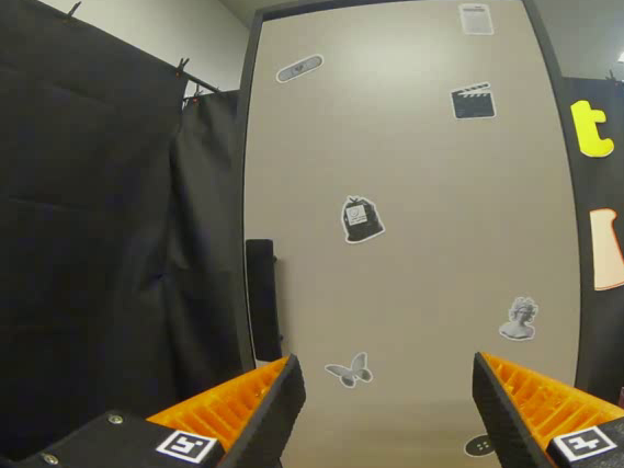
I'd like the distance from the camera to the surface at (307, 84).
Maybe 38.5cm.

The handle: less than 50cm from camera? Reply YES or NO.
YES

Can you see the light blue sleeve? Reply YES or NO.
NO

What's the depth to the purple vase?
This photo doesn't show any purple vase.

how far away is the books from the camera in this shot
I can't see the books here.

